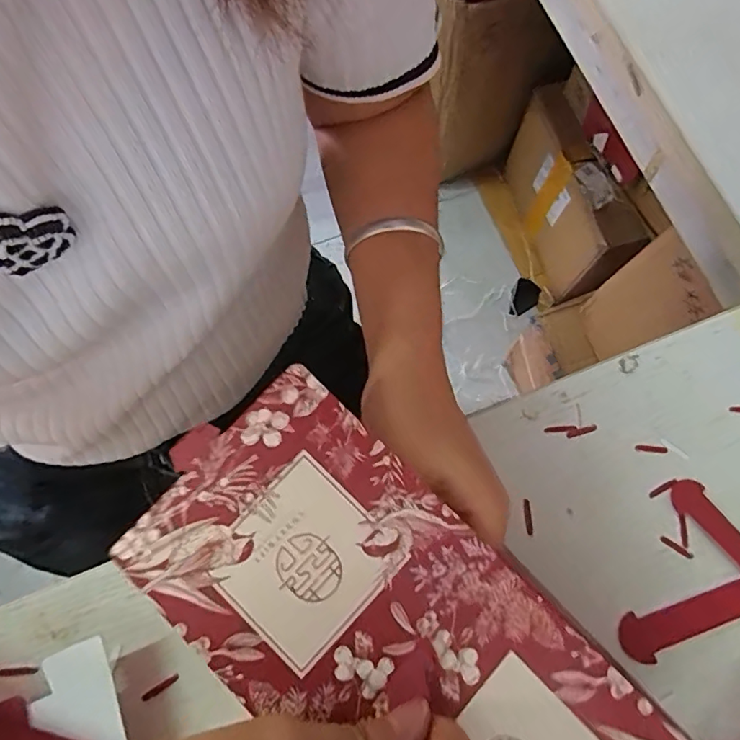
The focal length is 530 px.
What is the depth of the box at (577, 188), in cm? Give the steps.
Endpoints: (529, 102), (628, 261)
Actual span ≈ 35.4 cm
Span in the image = √((628 − 529)² + (261 − 102)²) = 187 px
Depth = focal length × actual span ÷ span in the image = 530 × 35.4 ÷ 187 = 100.3 cm
